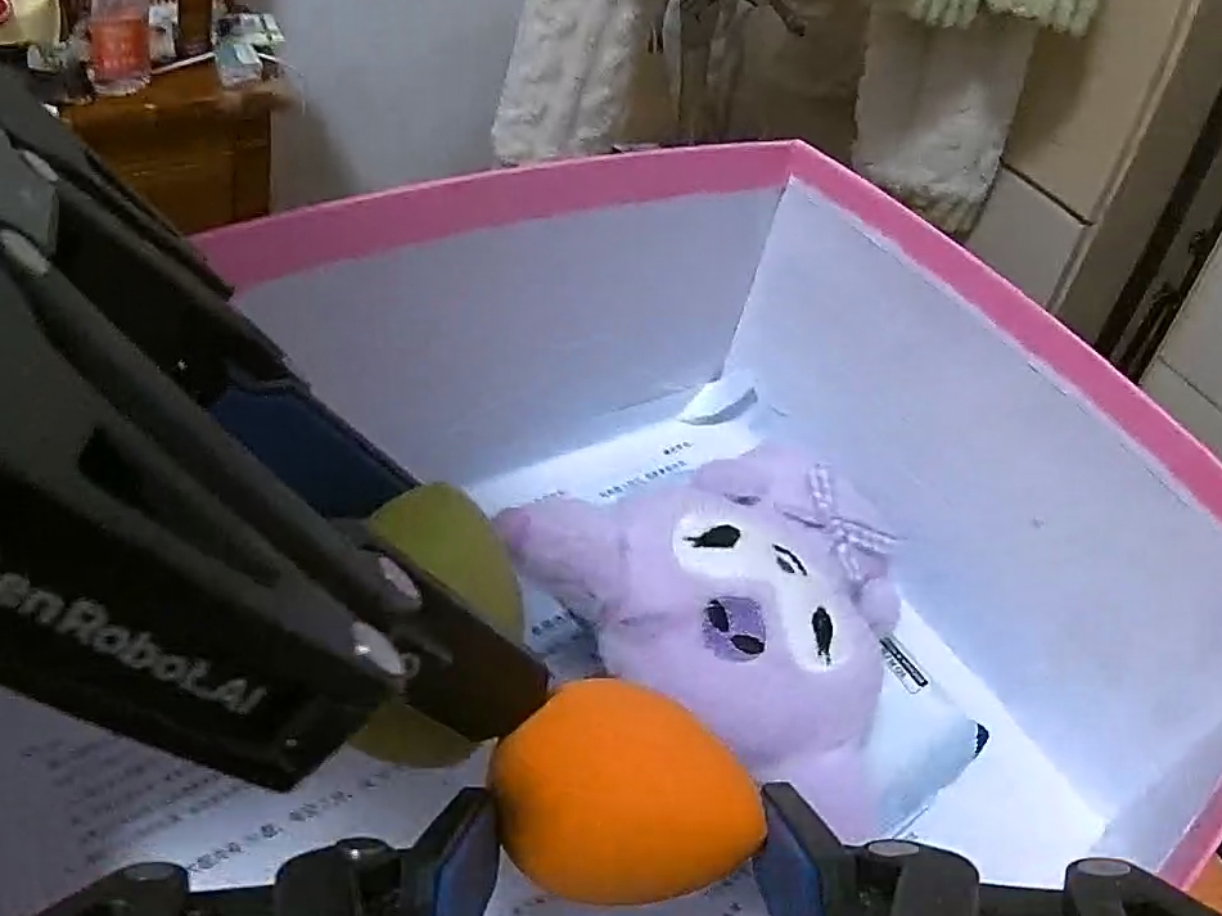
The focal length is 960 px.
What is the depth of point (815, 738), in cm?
20.8
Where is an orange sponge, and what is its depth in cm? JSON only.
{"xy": [623, 804], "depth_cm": 13.6}
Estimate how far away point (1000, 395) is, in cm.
24.2
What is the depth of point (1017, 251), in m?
1.036
